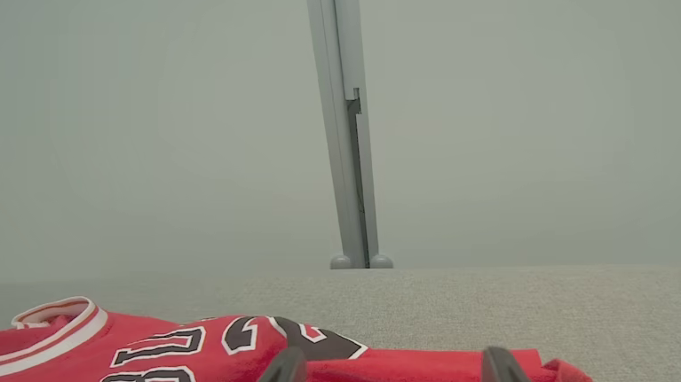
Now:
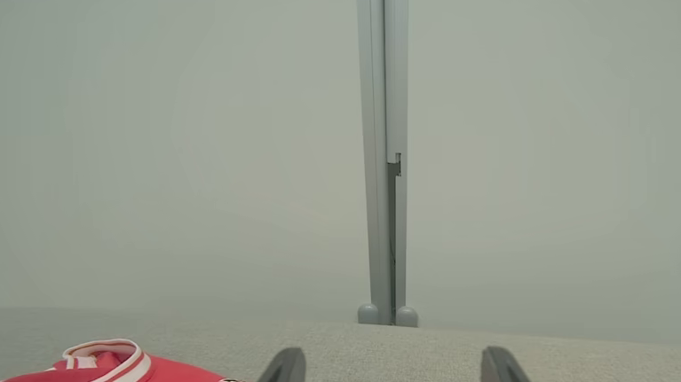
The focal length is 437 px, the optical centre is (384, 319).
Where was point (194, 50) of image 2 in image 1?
out of view
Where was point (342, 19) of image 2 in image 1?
out of view
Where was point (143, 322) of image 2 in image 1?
[101, 288]
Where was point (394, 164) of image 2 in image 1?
[353, 101]
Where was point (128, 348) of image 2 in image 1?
[82, 307]
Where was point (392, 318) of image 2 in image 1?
[366, 264]
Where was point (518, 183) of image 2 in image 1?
[484, 115]
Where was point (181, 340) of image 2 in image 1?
[141, 299]
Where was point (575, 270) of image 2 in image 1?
[548, 203]
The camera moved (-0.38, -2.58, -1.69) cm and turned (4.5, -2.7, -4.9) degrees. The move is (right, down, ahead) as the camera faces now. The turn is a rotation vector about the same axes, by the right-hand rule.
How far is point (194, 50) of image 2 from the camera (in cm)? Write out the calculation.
Same point in image 1: out of view, so can't triangulate
Depth by eye ≈ 66.7 cm
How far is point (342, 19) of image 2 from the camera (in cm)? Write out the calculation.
Same point in image 1: out of view, so can't triangulate
Depth by eye ≈ 61.7 cm
